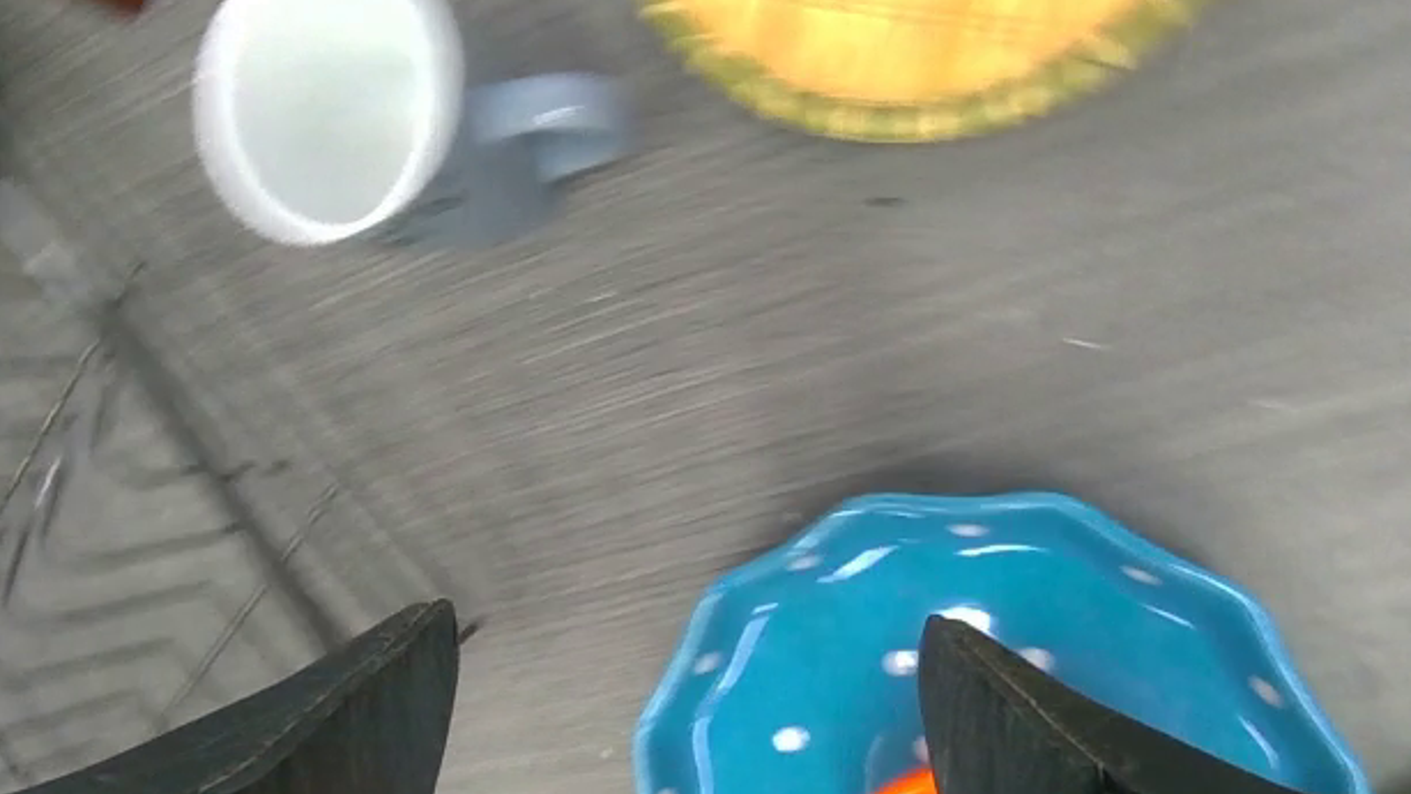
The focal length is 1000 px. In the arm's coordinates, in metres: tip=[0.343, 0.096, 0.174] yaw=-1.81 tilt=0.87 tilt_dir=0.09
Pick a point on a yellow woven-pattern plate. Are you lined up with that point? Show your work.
Yellow woven-pattern plate: pixel (919, 24)
Where the gripper would land if it went straight down: (862, 549)
Gap right in the image ≈ 0.013 m
Gap up in the image ≈ 0.140 m
Image right, in the arm's axes = (cos(yaw), sin(yaw)) = (cos(-1.81), sin(-1.81)) = (-0.237, -0.972)
Image up, in the arm's axes = (-sin(yaw), cos(yaw)) = (0.972, -0.237)
Move = gap right · image right + gap up · image up = 0.013 · (-0.237, -0.972) + 0.140 · (0.972, -0.237) = (0.133, -0.046) m
Target = tip + move = (0.343, 0.096) + (0.133, -0.046) = (0.476, 0.050) m
Length of the move = √(0.133² + (-0.046)²) = 0.141 m
Lined up (within 0.02 m)? 0.141 ≥ 0.02, so no
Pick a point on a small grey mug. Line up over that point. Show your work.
Small grey mug: pixel (330, 130)
Where the gripper would land if it went straight down: (862, 549)
Gap right in the image ≈ -0.122 m
Gap up in the image ≈ 0.106 m
Image right, in the arm's axes = (cos(yaw), sin(yaw)) = (cos(-1.81), sin(-1.81)) = (-0.237, -0.972)
Image up, in the arm's axes = (-sin(yaw), cos(yaw)) = (0.972, -0.237)
Move = gap right · image right + gap up · image up = -0.122 · (-0.237, -0.972) + 0.106 · (0.972, -0.237) = (0.132, 0.093) m
Target = tip + move = (0.343, 0.096) + (0.132, 0.093) = (0.475, 0.189) m
Length of the move = √(0.132² + 0.093²) = 0.161 m
Lined up already (within 0.02 m)? 0.161 ≥ 0.02, so no
